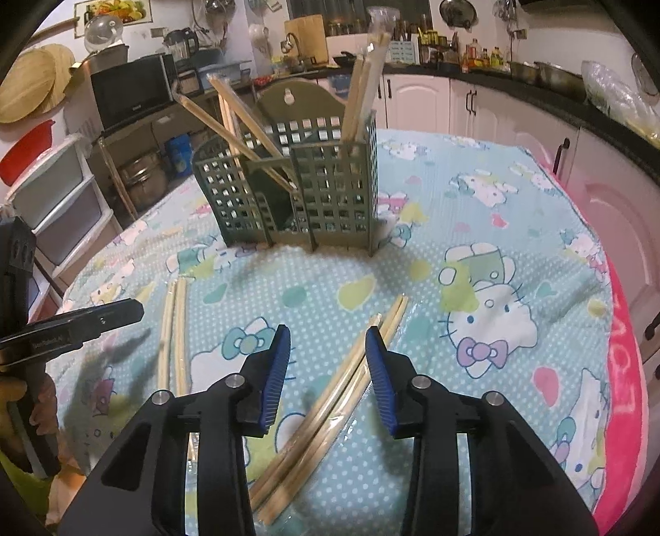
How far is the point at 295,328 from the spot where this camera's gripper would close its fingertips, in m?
0.07

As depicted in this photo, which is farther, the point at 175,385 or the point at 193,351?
the point at 193,351

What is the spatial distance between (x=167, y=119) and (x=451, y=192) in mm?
1595

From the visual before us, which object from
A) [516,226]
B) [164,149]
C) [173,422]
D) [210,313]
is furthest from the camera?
[164,149]

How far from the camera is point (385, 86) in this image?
3.898 ft

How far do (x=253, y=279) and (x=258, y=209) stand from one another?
69mm

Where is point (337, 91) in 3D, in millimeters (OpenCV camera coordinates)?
(56, -1075, 1240)

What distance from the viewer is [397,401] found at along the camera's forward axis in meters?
0.07

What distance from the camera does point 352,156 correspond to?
17.6cm

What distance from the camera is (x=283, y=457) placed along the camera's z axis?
0.398 feet

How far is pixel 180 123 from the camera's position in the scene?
1.20 metres

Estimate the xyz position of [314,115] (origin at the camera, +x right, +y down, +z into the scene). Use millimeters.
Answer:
(-13, -157, 221)

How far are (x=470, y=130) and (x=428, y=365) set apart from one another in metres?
1.25

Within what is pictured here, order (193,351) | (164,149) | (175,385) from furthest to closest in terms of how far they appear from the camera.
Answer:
(164,149), (193,351), (175,385)

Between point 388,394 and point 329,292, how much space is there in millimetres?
137

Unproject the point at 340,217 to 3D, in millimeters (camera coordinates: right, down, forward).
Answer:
(11, -48, 222)

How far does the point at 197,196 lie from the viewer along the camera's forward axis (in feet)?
1.34

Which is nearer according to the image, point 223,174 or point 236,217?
point 223,174

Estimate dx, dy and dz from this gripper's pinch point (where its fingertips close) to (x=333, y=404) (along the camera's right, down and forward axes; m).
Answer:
(0.002, 0.047, 0.015)

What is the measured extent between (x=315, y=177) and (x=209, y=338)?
161mm

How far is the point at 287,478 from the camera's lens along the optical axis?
111mm

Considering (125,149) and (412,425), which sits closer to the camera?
(412,425)

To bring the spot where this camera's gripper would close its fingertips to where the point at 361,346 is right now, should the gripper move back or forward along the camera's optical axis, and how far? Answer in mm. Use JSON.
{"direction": "forward", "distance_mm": 42}

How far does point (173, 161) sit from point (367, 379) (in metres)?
1.20

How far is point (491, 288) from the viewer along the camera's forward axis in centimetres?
18.1

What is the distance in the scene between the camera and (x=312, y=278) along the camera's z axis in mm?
223

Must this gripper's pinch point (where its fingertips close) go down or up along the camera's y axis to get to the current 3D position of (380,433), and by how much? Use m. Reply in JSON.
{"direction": "down", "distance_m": 0.060}
